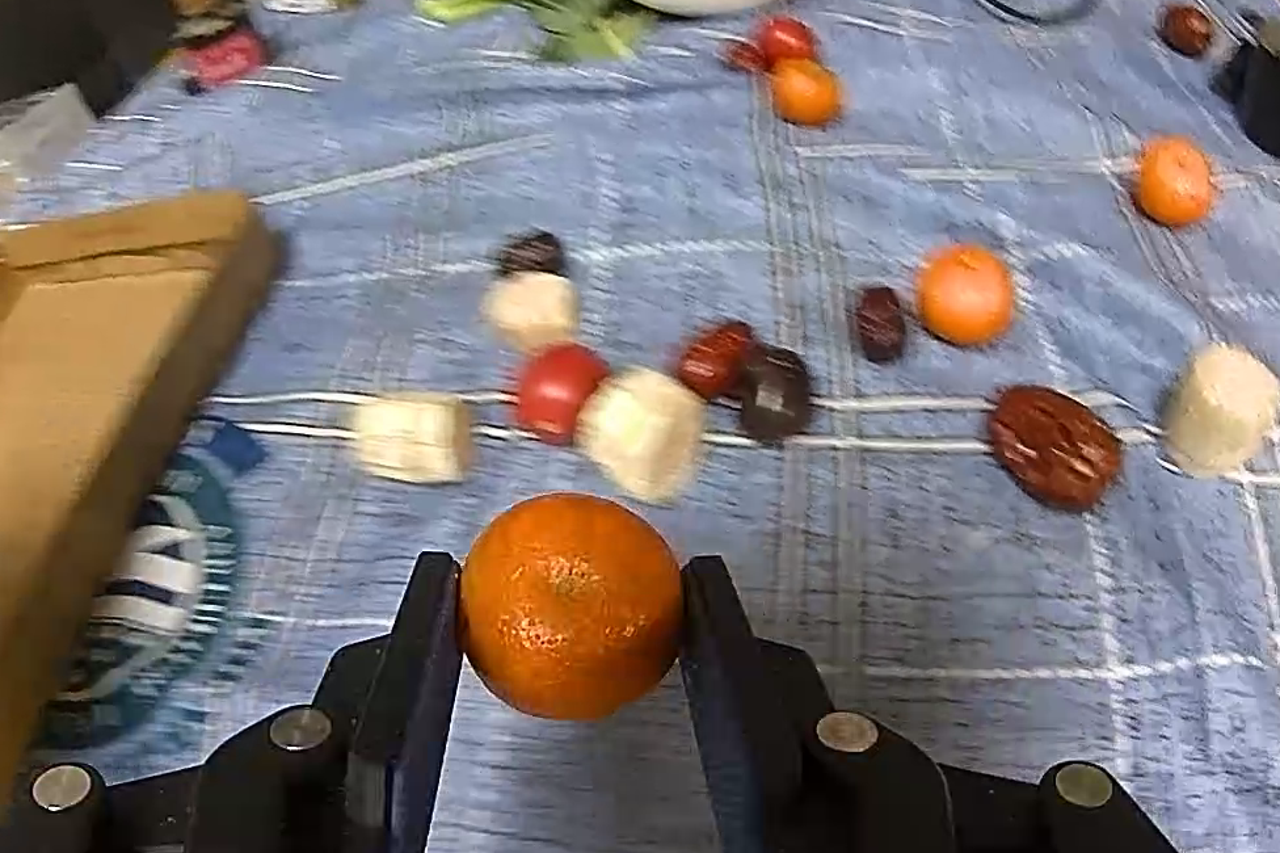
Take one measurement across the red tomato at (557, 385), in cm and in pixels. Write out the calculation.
Real size ≈ 2.9 cm
Edge pixels: (531, 432), (579, 346)
Size in the image = sqrt((579 - 531)^2 + (432 - 346)^2) = 98 px
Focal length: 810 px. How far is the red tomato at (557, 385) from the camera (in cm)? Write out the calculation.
Depth = focal length * real size / size in the image = 810 * 2.9 / 98 = 24.0 cm
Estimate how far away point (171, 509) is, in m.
0.259
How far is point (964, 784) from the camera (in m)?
0.071
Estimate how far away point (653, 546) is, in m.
0.115
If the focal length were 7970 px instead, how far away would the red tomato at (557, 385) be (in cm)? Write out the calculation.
Depth = focal length * real size / size in the image = 7970 * 2.9 / 98 = 235.8 cm
